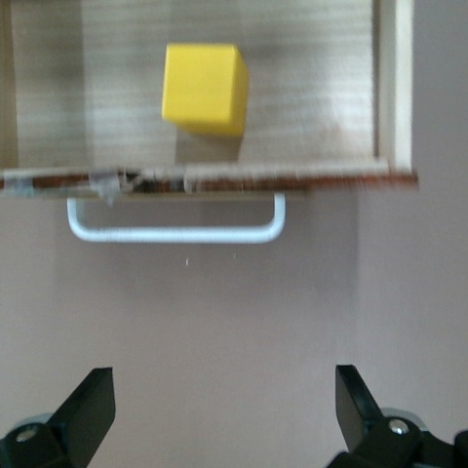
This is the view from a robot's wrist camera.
In the camera view, which horizontal direction from the gripper is the block at <205, 88> in?
Options: right | left
left
The drawer at <316, 98> is fixed in place; which horizontal direction should the block at <205, 88> be shifted to reach it?
Options: left | right
right
